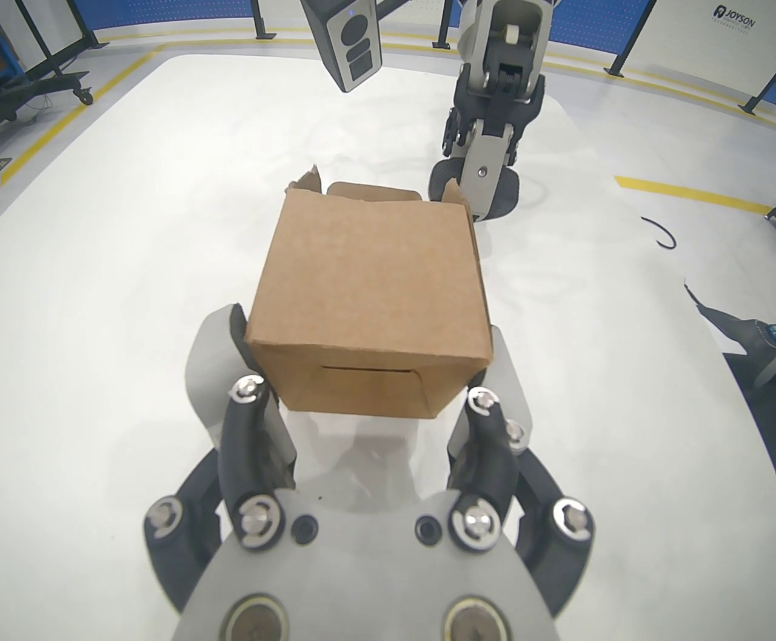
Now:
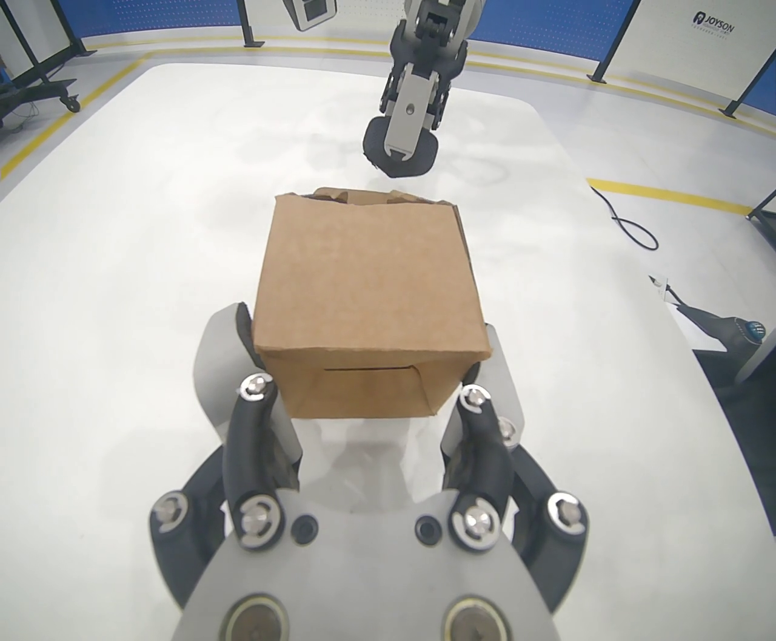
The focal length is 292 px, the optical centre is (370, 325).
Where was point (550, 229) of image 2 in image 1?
[579, 227]
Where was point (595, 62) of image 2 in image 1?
[613, 55]
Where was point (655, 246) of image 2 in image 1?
[672, 245]
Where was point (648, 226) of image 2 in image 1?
[666, 224]
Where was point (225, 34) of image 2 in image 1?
[237, 26]
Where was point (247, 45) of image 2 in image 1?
[259, 37]
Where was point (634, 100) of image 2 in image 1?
[652, 94]
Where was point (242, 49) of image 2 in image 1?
[254, 41]
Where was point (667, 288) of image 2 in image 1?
[685, 288]
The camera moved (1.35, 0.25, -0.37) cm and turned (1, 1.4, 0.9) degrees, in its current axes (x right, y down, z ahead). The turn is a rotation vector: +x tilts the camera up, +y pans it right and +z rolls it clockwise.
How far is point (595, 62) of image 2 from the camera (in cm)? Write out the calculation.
Match in image 1: (613, 55)
Lens distortion: too large to triangulate
Depth ≈ 224.0 cm
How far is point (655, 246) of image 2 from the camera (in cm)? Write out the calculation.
Match in image 1: (672, 245)
Lens distortion: too large to triangulate
Depth ≈ 118.0 cm
